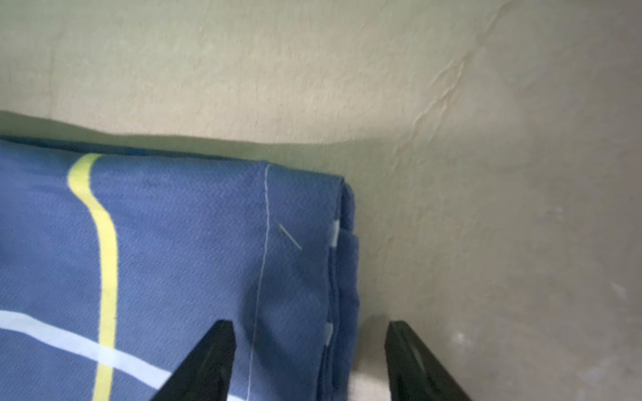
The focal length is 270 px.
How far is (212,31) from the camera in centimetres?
10.4

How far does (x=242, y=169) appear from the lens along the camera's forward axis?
0.308 feet

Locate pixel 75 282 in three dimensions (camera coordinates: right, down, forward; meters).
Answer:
(-0.105, 0.032, 0.115)

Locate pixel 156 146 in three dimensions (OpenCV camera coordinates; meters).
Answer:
(-0.072, -0.022, 0.115)

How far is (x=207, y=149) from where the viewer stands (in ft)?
0.364

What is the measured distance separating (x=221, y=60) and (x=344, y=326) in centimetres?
10.6

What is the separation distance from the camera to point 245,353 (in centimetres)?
10.4

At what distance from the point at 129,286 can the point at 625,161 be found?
0.178 m

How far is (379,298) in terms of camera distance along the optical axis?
0.107m

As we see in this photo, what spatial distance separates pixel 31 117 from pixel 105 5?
6.6 centimetres

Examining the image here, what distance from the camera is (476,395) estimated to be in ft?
0.343

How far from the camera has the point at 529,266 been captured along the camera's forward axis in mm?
95

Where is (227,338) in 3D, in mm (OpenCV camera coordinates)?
(-31, 41, 91)

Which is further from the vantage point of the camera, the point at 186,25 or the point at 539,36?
the point at 186,25

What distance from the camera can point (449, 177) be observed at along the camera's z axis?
0.315 feet

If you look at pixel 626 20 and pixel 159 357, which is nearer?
pixel 626 20

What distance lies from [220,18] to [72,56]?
7.7 cm

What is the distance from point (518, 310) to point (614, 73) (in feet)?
0.243

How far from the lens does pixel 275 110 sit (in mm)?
104

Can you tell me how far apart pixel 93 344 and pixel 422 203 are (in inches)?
5.75
